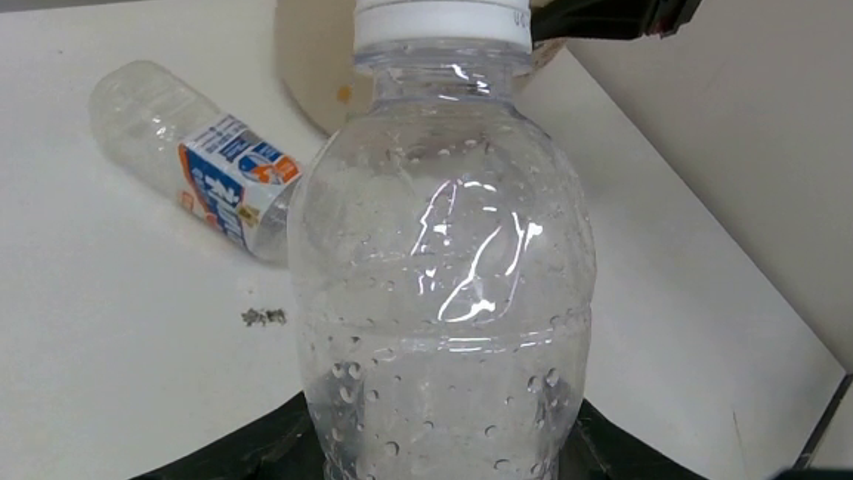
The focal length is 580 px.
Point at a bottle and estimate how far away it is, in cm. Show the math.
Pixel: (155, 126)
Edge pixels: (173, 198), (230, 116)
Apparent size = sqrt((230 - 173)^2 + (198 - 116)^2) = 100 px
Real size ≈ 7.1 cm
Depth = focal length * real size / apparent size = 580 * 7.1 / 100 = 41.2 cm
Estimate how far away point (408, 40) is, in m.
0.092
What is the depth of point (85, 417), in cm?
33.4
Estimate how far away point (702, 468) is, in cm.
52.5
